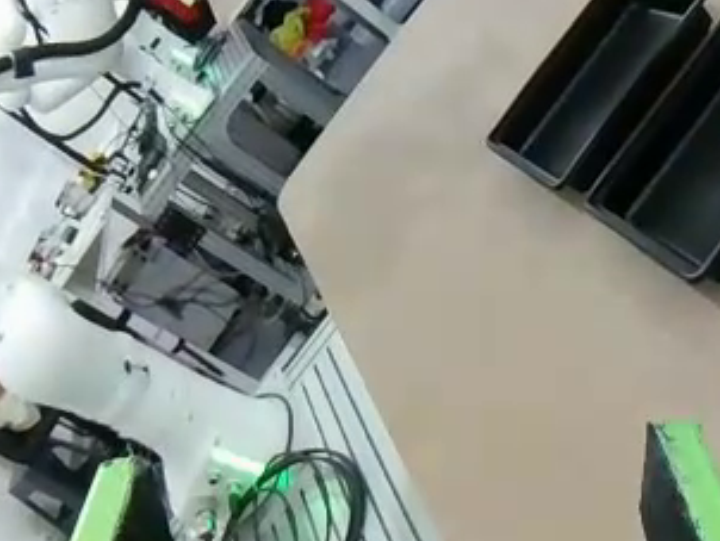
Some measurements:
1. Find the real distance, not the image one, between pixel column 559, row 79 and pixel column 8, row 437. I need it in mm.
2968 millimetres
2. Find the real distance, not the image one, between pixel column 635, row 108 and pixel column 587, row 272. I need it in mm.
128 millimetres
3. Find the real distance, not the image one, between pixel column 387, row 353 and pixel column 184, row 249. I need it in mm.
2301 millimetres
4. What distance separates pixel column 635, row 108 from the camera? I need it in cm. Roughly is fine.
60 centimetres
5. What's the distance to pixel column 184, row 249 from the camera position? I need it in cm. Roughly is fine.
295 centimetres
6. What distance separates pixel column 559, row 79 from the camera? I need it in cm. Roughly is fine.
71 centimetres
